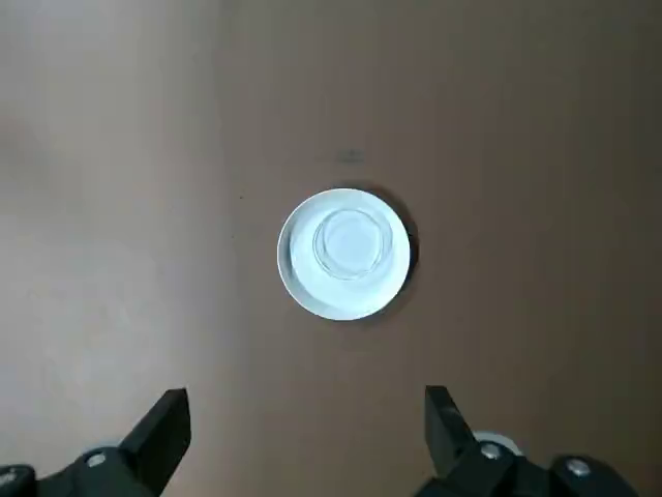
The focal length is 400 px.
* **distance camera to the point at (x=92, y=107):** 54.8 centimeters
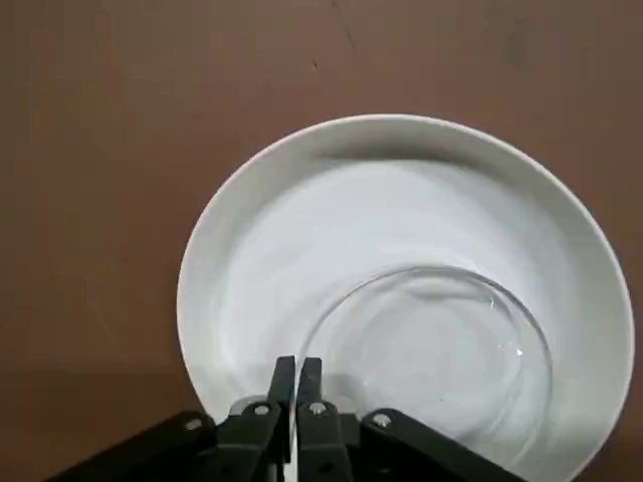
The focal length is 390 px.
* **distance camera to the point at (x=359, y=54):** 15.7 centimeters
